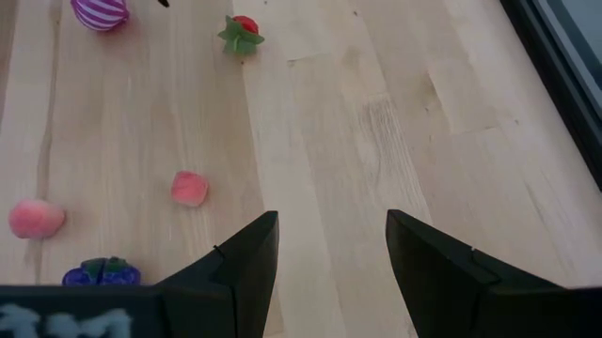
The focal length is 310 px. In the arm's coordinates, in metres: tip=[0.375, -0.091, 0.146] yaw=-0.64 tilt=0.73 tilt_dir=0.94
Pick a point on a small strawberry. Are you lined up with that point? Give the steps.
Small strawberry: at (241, 36)
Spot straight below the gripper: (317, 261)
Error right in the image ~ -0.072 m
Error up in the image ~ 0.209 m
Image right, in the arm's axes = (cos(yaw), sin(yaw)) = (cos(-0.64), sin(-0.64)) = (0.802, -0.597)
Image up, in the arm's axes = (-sin(yaw), cos(yaw)) = (0.597, 0.802)
Move = error right * image right + error up * image up = -0.072 * (0.802, -0.597) + 0.209 * (0.597, 0.802) = (0.067, 0.211) m
New position = tip + move = (0.375, -0.091) + (0.067, 0.211) = (0.442, 0.120) m
Distance to move = sqrt(0.067**2 + 0.211**2) = 0.221 m
Lined up (within 0.02 m)? 0.221 >= 0.02, so no
